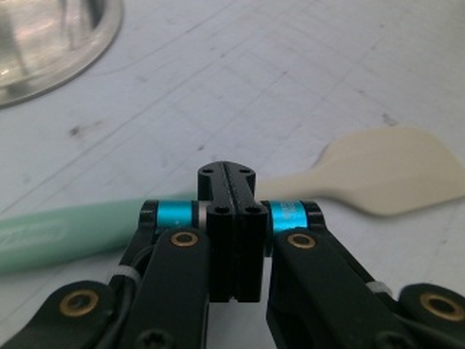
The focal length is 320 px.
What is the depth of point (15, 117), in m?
0.13
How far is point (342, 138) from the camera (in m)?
0.14
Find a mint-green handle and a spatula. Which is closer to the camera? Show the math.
Mint-green handle: at (42, 239), depth ≈ 10.2 cm
Spatula: at (387, 170), depth ≈ 13.7 cm
Depths: 10.2 < 13.7
Closer: mint-green handle
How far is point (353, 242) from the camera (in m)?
0.12
